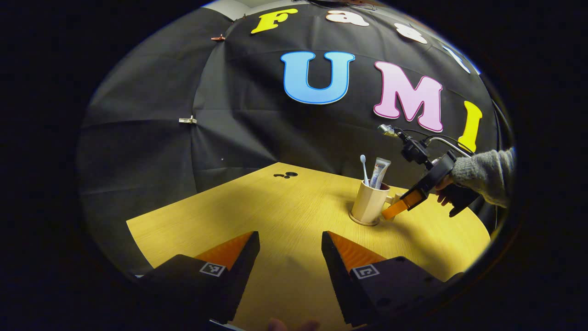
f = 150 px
| measured distance the cream cup at pixel x=368, y=202 to the wooden table at pixel x=285, y=207 | 217 mm |
| which nearer the wooden table at pixel x=285, y=207 vs the cream cup at pixel x=368, y=202 | the cream cup |
| d_depth(the point at x=183, y=111, the point at x=330, y=205) | 75 mm |
| the round coaster at pixel x=363, y=223 depth | 321 mm |
| closer: the point at x=328, y=76 or the point at x=284, y=94 | the point at x=328, y=76 |
| depth reading for the point at x=185, y=153 | 561 mm |
| the point at x=415, y=216 camera depth | 348 mm |
